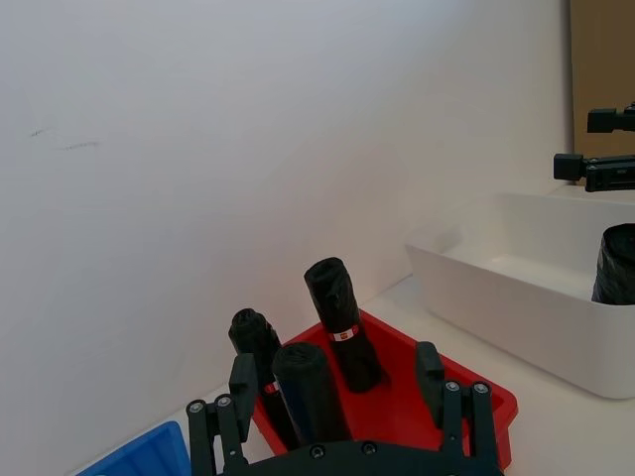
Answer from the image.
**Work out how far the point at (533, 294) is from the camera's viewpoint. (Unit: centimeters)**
36.8

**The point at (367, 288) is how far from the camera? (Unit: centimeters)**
63.5

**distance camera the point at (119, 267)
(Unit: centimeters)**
45.0

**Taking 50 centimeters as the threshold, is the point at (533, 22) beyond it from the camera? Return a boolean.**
true

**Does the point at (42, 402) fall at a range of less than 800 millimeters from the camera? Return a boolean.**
true

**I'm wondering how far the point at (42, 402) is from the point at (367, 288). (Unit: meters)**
0.449

